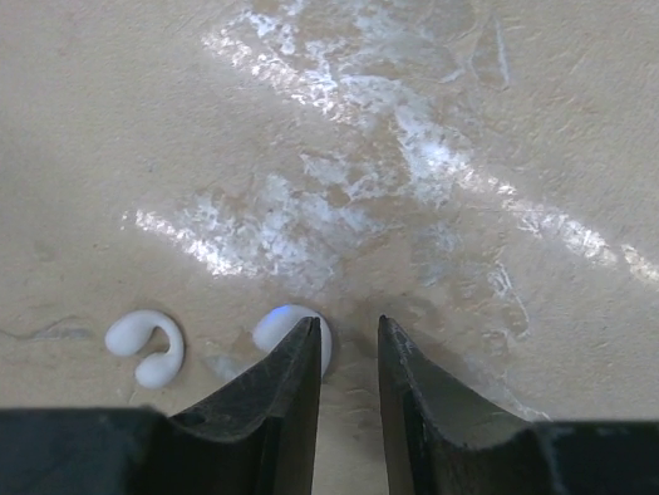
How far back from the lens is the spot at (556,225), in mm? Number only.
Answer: 153
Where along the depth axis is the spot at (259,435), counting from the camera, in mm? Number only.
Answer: 65
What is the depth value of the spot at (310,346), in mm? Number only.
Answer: 119
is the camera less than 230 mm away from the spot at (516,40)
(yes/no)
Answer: yes
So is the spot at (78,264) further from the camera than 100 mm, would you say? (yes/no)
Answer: yes
